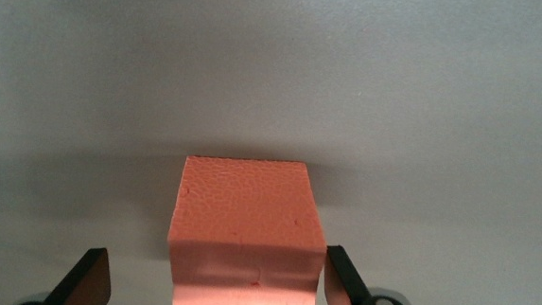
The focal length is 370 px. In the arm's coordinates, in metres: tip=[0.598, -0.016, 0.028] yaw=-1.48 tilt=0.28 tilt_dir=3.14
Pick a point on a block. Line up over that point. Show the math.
Block: pixel (247, 258)
Going straight down, the gripper lands at: (217, 254)
Offset right in the picture ≈ 0.014 m
Offset up in the picture ≈ 0.021 m
Picture right, in the arm's axes = (cos(yaw), sin(yaw)) = (cos(-1.48), sin(-1.48)) = (0.091, -0.996)
Picture up, in the arm's axes = (-sin(yaw), cos(yaw)) = (0.996, 0.091)
Move = offset right × picture right + offset up × picture up = 0.014 × (0.091, -0.996) + 0.021 × (0.996, 0.091) = (0.022, -0.012) m
Goal = tip + move = (0.598, -0.016) + (0.022, -0.012) = (0.620, -0.028) m
Distance to move = √(0.022² + (-0.012)²) = 0.025 m
Lined up before the move (within 0.02 m)? 0.025 ≥ 0.02, so no
